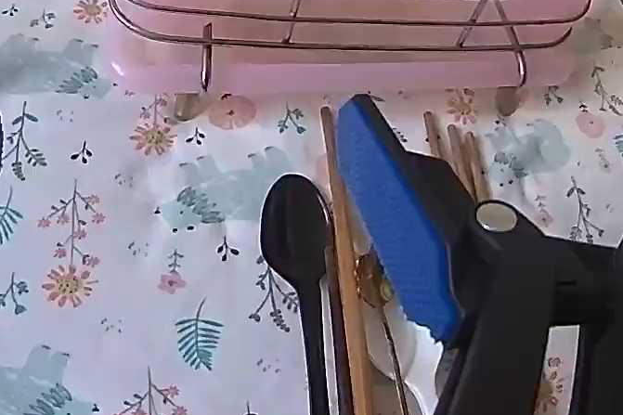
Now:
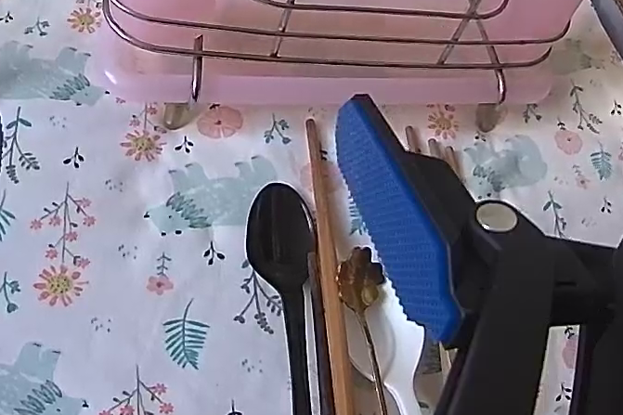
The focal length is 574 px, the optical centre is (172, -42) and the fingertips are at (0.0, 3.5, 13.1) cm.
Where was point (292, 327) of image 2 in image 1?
[308, 324]
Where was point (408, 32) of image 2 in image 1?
[425, 14]
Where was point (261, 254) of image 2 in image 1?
[276, 250]
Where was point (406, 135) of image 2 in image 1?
[423, 122]
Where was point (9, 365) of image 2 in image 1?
[18, 368]
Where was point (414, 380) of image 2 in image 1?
[435, 378]
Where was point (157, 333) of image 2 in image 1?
[169, 333]
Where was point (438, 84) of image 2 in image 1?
[457, 68]
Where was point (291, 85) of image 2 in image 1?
[305, 72]
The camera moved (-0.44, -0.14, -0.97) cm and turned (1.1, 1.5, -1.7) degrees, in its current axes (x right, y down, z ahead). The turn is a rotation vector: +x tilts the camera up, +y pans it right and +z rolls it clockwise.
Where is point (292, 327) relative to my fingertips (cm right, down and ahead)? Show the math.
Match in image 1: (308, 324)
Lens distortion: noticeable, but triangulation still works here
With the camera's turn undone = (308, 324) rotated by (-1.1, -1.5, 1.7) degrees = (283, 341)
Shift in y = 341 - 327 = 14 px
Pixels from centre = 341 - (-42) = 383 px
Depth = (focal length * move down - pixels from centre * move ahead) / shift = (574 * (-0.14) - 383 * (-0.97)) / 14 = (-80.36 - (-371.51)) / 14 = 291.15 / 14 = 20.8 cm
Right of the camera: about 5.2 cm
Down from the camera: about 16.0 cm
Offset = (right, down, depth) - fingertips = (5.2, 16.0, 20.8) - (0.0, 3.5, 13.1) = (5.2, 12.5, 7.7) cm
Would the fingertips close on that exact spot? no
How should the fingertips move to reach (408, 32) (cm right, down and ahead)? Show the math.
Match in image 1: (425, 14)
Lens distortion: too large to triangulate
Depth: about 29.8 cm
Right of the camera: about 13.2 cm
Down from the camera: about 4.1 cm
Offset = (right, down, depth) - fingertips = (13.2, 4.1, 29.8) - (0.0, 3.5, 13.1) = (13.2, 0.6, 16.7) cm
Would the fingertips close on that exact spot? no
